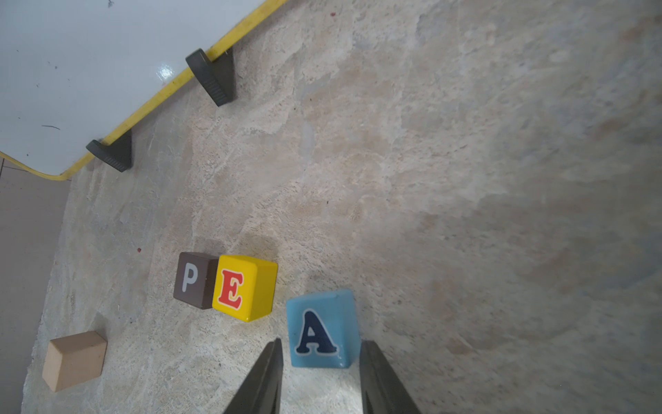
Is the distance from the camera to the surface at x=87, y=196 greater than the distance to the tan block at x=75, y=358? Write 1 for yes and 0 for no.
1
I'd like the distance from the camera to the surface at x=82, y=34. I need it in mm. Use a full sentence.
The camera is separated from the surface at x=82, y=34 by 149 millimetres.
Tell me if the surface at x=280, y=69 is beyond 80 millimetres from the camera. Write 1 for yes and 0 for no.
1
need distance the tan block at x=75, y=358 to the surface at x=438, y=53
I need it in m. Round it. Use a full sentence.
The segment joining the tan block at x=75, y=358 and the surface at x=438, y=53 has a length of 0.35 metres.
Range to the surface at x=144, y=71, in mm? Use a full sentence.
The z-distance from the camera to the surface at x=144, y=71 is 169 millimetres.
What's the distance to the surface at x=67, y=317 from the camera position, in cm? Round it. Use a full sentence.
Measured from the camera, the surface at x=67, y=317 is 27 centimetres away.
